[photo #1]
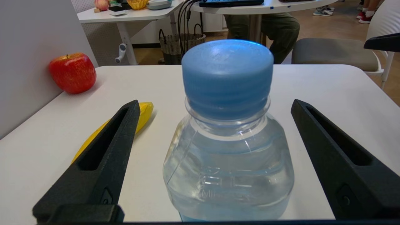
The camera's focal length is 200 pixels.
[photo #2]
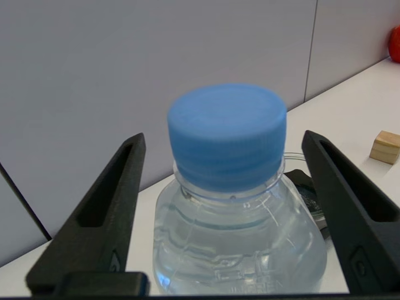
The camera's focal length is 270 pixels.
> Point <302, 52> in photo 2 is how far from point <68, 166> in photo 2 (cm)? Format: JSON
{"answer_cm": 34.2}
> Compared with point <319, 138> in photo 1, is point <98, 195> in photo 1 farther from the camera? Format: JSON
{"answer": false}
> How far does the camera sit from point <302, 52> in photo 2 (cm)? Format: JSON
{"answer_cm": 38.9}
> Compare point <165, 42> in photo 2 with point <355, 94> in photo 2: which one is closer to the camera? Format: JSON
{"answer": "point <165, 42> in photo 2"}
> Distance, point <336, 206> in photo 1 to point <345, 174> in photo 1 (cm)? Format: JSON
{"answer_cm": 1.6}
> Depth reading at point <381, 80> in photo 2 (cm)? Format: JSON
{"answer_cm": 47.9}
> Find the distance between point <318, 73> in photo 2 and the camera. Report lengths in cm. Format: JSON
{"answer_cm": 43.8}
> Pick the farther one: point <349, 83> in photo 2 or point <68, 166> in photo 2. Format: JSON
{"answer": "point <349, 83> in photo 2"}
